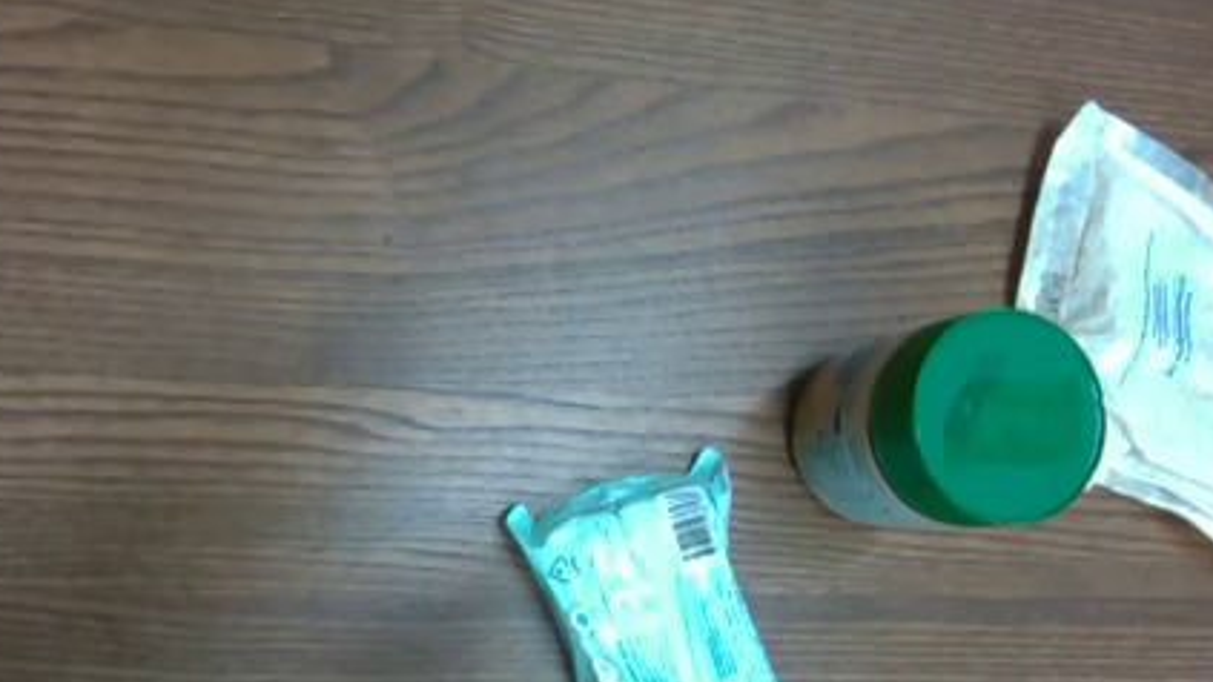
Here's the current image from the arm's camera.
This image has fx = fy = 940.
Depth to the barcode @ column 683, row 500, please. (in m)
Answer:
From the lens, the barcode @ column 683, row 500 is about 0.32 metres away.
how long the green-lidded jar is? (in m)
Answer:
The maximum extent of the green-lidded jar is roughly 0.10 metres.
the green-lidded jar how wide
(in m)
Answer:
In reality, the green-lidded jar is 0.06 metres wide.
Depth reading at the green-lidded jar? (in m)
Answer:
The range from the camera to the green-lidded jar is 0.27 metres.
